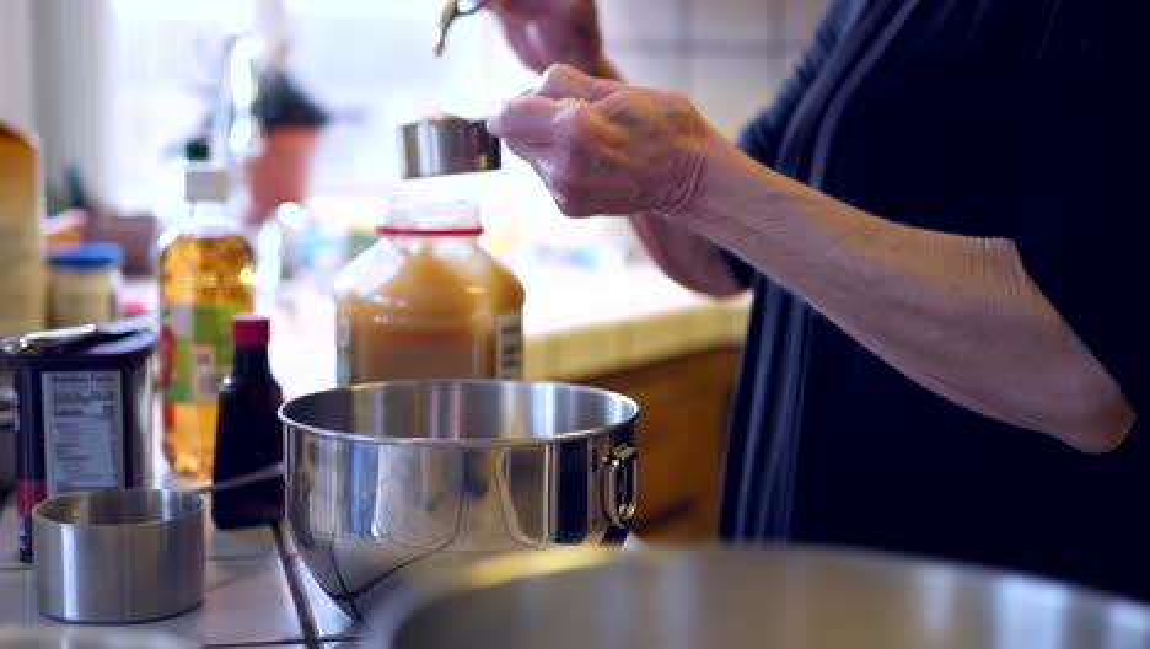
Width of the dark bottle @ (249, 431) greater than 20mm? Yes
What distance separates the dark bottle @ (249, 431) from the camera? 143.3cm
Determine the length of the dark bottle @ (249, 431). 13.8cm
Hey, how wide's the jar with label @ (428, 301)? 12.7cm
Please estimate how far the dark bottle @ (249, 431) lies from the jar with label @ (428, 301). 14.8cm
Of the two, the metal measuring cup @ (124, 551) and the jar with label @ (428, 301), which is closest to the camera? The metal measuring cup
